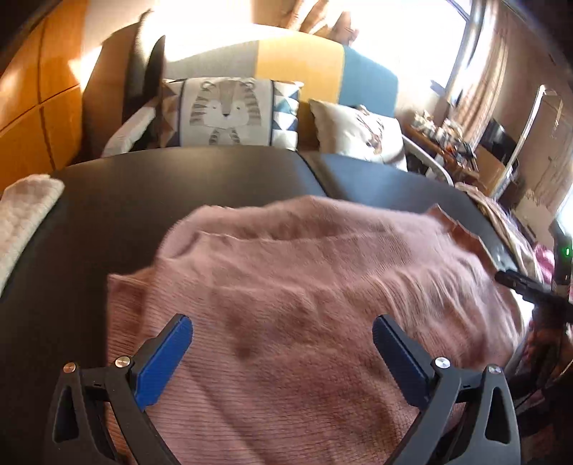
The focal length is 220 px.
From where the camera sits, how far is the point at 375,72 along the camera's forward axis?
29.08 inches

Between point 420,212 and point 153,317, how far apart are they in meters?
0.462

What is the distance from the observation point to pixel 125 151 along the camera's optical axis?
39.6 cm

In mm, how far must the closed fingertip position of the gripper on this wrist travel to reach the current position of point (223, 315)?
45

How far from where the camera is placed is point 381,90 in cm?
80.6

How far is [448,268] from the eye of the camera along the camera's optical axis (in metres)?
0.206

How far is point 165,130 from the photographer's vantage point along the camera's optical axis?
24.01 inches

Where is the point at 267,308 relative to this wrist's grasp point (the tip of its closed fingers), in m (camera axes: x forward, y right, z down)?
(0.023, -0.010, 0.008)

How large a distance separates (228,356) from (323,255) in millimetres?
119

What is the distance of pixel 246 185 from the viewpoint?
304mm

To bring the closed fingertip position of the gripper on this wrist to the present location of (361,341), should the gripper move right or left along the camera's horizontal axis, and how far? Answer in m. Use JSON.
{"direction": "right", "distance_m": 0.056}

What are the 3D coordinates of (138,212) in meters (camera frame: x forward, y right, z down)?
(0.232, -0.181, -0.046)

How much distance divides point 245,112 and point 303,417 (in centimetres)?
80.6

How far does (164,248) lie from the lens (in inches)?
6.34

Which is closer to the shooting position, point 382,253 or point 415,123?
point 382,253

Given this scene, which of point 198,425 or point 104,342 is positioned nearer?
point 198,425

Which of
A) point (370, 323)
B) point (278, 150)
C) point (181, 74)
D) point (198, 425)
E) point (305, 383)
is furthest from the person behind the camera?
point (181, 74)

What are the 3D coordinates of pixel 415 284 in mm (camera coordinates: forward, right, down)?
(172, 122, 33)

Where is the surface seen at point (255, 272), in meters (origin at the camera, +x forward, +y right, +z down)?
(0.177, -0.021, 0.019)

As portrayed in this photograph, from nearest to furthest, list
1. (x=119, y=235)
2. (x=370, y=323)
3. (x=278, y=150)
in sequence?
(x=370, y=323) → (x=119, y=235) → (x=278, y=150)

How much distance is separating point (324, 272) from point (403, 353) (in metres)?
0.113

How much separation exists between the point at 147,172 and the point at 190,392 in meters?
0.322

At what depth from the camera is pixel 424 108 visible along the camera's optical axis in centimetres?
111.9

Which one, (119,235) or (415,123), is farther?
(415,123)

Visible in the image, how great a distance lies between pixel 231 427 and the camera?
9.4 centimetres

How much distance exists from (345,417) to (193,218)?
8.34 inches

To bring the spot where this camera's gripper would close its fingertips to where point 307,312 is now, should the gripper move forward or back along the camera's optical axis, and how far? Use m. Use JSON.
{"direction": "forward", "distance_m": 0.023}
